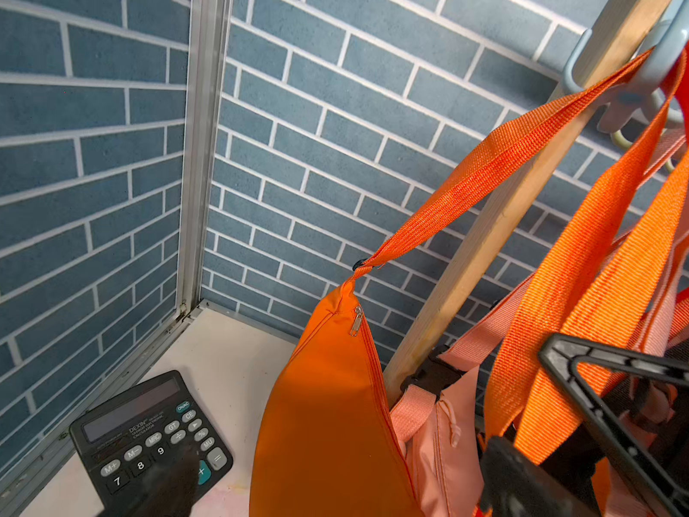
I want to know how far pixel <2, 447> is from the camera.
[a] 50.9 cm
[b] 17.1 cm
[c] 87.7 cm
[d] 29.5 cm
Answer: [d] 29.5 cm
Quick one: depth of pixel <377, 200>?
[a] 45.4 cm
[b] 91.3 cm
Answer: [a] 45.4 cm
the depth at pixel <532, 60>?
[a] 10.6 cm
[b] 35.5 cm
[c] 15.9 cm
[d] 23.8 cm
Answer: [b] 35.5 cm
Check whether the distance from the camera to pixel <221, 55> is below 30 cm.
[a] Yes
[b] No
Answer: [b] No
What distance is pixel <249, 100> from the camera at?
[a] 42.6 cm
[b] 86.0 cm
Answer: [a] 42.6 cm
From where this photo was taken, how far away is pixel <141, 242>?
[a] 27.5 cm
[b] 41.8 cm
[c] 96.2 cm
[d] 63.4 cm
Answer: [b] 41.8 cm
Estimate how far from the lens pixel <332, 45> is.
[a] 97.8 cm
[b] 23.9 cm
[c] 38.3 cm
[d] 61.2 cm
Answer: [c] 38.3 cm
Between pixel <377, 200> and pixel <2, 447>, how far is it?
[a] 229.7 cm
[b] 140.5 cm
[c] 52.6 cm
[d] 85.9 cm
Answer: [c] 52.6 cm
